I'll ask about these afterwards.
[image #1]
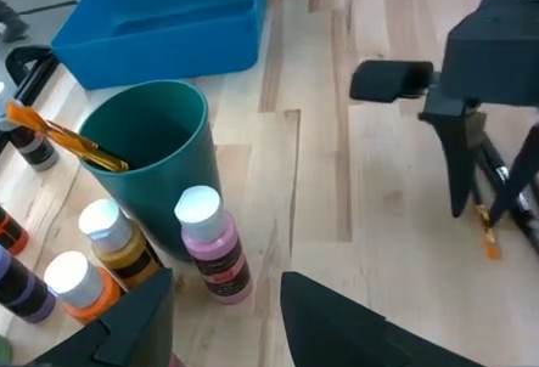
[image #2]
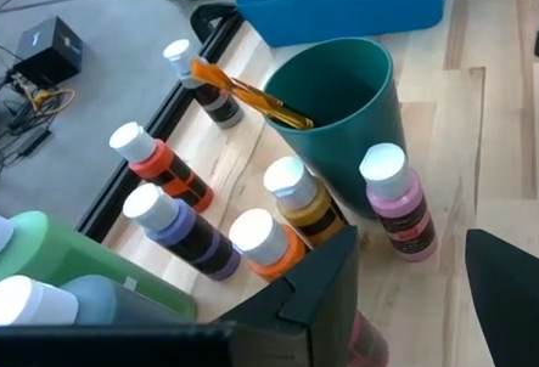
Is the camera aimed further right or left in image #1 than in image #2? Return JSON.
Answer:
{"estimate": "right"}
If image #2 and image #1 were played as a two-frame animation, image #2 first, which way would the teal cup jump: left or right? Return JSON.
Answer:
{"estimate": "left"}
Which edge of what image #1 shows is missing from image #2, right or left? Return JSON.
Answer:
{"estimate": "right"}
